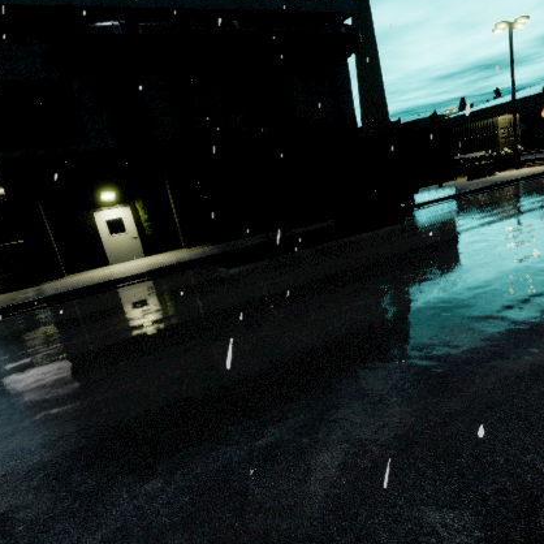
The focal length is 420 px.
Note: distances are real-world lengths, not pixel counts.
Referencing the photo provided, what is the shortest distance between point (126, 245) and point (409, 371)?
57.3ft

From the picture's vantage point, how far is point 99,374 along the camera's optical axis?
729cm

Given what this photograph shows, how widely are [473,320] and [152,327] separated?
659 centimetres

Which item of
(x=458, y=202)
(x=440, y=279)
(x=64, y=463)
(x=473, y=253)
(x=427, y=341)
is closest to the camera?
(x=64, y=463)

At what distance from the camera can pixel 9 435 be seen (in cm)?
580

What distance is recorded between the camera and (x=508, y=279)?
741 cm

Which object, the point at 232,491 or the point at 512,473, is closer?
the point at 512,473

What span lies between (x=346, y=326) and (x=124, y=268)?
13185mm

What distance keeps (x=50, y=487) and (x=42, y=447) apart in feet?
3.30

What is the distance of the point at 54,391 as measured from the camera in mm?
6998

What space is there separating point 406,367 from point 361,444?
156 centimetres

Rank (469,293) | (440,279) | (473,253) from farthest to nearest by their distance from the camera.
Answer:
(473,253) → (440,279) → (469,293)

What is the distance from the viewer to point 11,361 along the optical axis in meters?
9.19

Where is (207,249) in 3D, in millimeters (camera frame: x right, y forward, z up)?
(-2681, 18922, 917)

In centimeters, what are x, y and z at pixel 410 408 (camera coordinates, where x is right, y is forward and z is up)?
(148, 418, -145)

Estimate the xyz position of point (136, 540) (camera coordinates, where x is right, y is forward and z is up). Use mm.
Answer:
(-1060, 3374, -2155)

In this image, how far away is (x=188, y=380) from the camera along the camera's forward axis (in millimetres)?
6202

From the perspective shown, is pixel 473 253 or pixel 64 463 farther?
pixel 473 253

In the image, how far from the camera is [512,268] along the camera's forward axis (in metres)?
7.97

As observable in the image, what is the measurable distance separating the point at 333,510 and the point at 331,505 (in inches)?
2.4

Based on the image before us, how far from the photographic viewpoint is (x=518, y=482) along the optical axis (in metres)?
2.89

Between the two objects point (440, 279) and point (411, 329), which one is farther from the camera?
point (440, 279)

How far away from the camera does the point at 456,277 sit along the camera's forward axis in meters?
8.18
